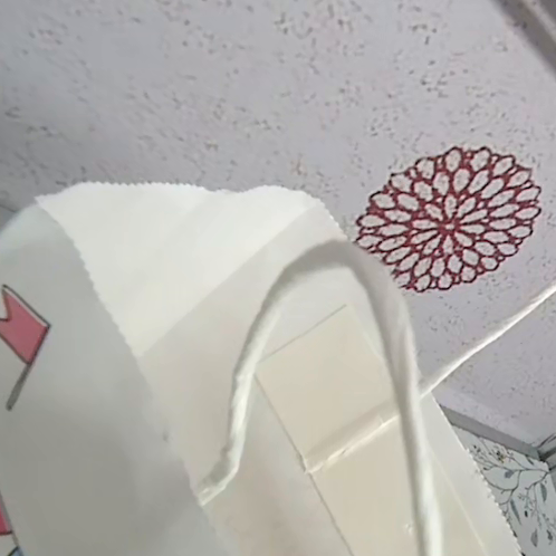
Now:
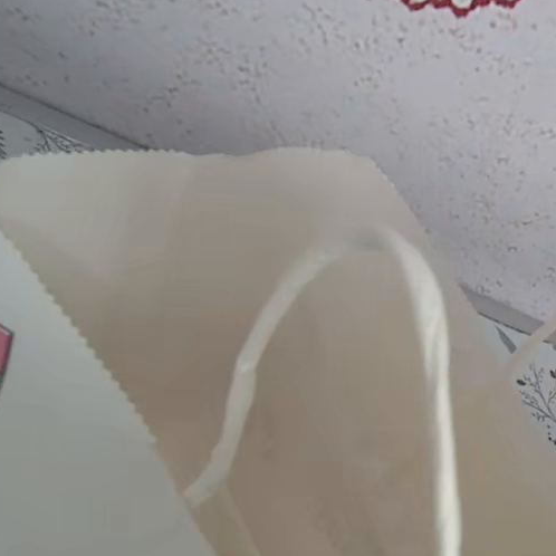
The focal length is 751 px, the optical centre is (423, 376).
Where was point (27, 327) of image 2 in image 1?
moved
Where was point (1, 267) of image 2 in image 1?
moved
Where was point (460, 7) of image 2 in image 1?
out of view
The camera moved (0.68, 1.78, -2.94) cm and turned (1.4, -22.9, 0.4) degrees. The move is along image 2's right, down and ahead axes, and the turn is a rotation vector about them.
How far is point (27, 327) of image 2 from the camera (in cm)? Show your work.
In image 1: it moved, so can't triangulate
Depth by eye ~ 15.5 cm
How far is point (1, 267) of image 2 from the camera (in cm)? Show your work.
In image 1: it moved, so can't triangulate
Depth by eye ~ 15.8 cm
